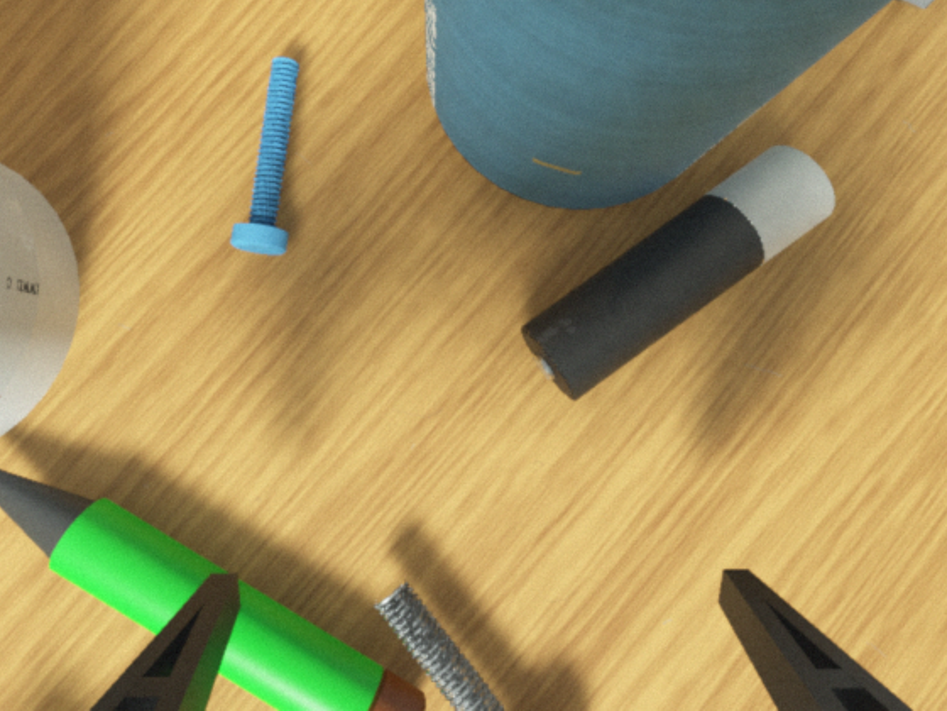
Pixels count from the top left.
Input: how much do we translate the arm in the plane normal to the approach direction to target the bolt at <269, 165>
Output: 4.1 centimetres left, 6.7 centimetres up
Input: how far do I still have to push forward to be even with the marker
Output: 1.1 centimetres
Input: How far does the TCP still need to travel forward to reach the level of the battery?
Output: 2.8 centimetres
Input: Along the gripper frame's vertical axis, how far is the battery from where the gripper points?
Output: 4.8 centimetres up
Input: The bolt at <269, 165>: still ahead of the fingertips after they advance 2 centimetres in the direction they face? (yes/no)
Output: Yes
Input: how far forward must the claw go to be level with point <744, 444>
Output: 3.2 centimetres
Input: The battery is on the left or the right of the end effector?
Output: Right
